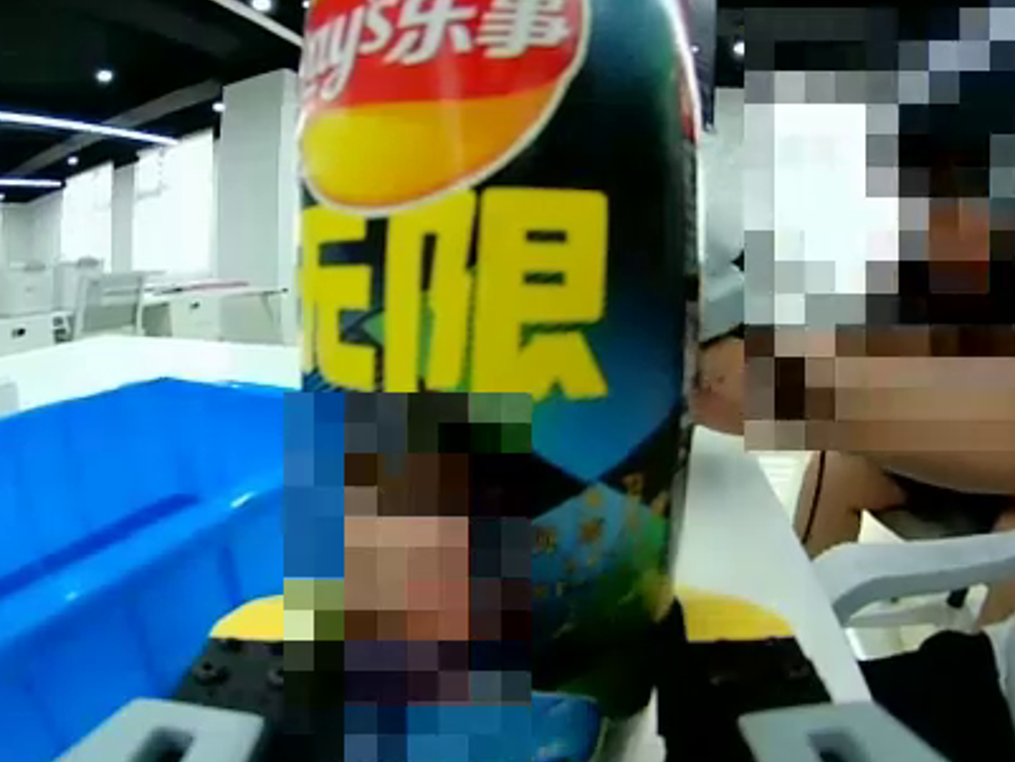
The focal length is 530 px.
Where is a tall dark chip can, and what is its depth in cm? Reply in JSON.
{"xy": [499, 105], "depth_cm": 5.5}
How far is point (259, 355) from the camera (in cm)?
75.9
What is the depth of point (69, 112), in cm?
372.8
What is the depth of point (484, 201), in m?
0.057
